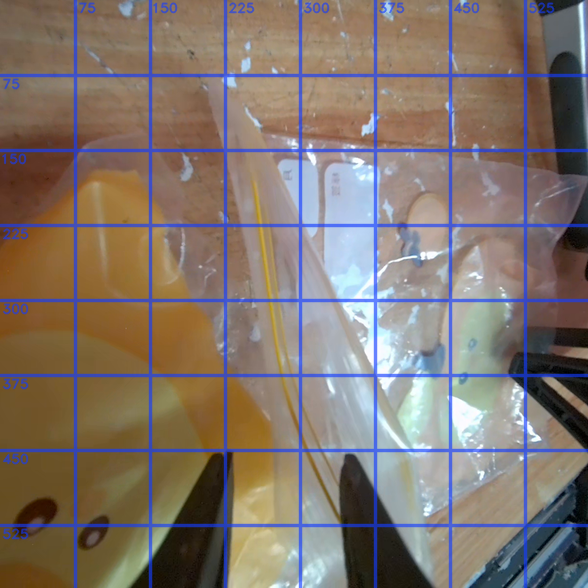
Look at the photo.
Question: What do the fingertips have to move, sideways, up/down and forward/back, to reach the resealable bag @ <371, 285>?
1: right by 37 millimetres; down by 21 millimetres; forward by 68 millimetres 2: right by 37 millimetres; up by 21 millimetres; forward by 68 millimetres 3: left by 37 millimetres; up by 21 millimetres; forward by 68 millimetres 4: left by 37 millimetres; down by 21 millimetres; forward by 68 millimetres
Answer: 2

